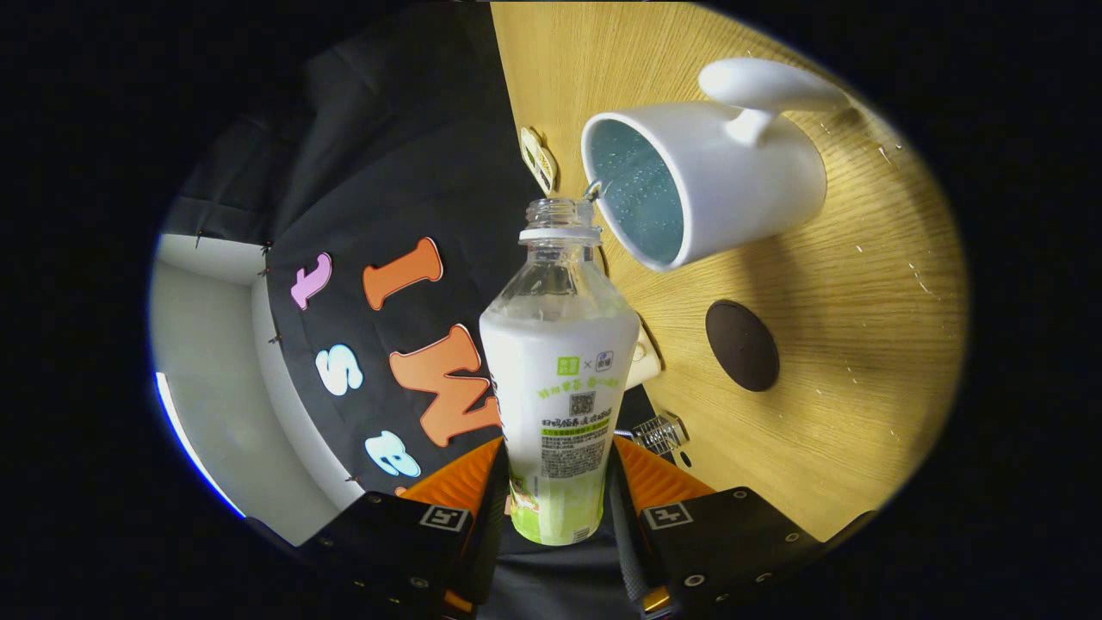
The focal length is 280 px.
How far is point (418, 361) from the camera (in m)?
0.736
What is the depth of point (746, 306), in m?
0.198
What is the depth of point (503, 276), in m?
0.744
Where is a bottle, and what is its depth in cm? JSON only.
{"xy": [560, 321], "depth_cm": 8.3}
